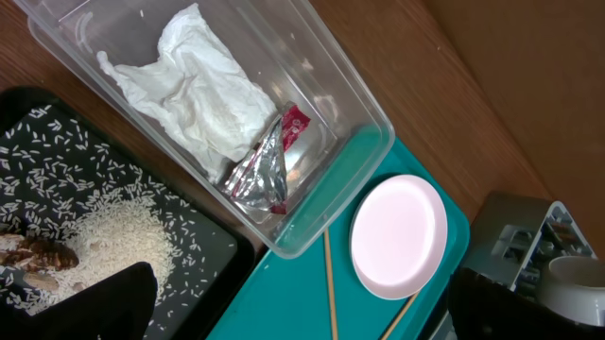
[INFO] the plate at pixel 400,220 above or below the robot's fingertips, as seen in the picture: above
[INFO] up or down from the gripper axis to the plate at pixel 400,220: down
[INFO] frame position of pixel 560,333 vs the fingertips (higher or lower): lower
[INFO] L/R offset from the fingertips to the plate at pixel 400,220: right 5.9 in
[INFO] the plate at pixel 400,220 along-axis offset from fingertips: 12.7 in
